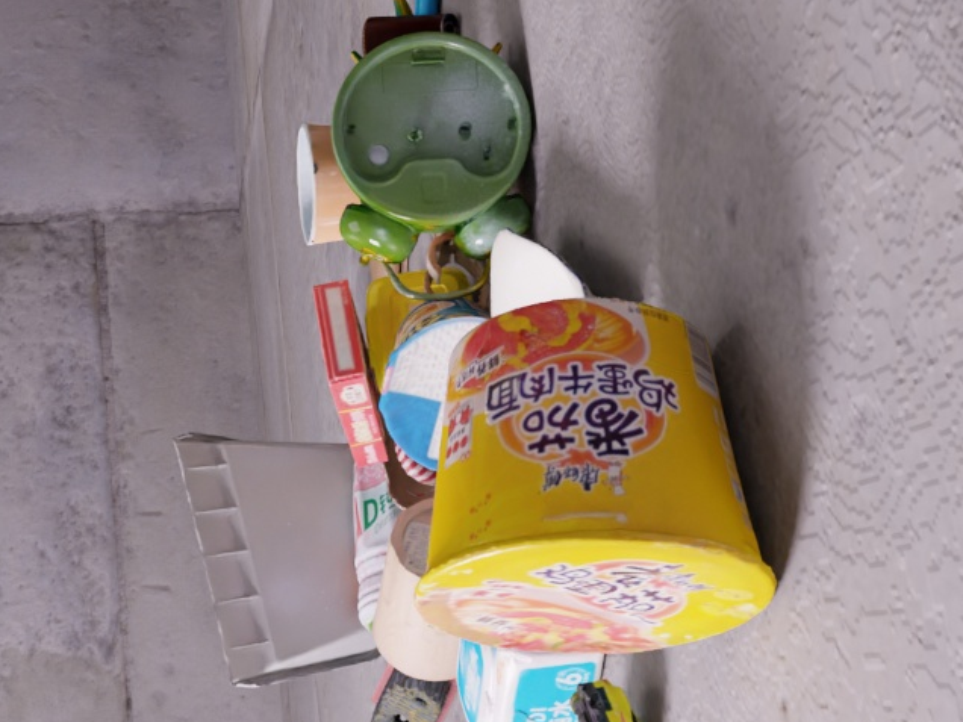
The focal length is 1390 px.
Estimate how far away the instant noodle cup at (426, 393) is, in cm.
86.3
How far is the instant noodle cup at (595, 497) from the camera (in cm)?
56.0
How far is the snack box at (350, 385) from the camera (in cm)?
96.6
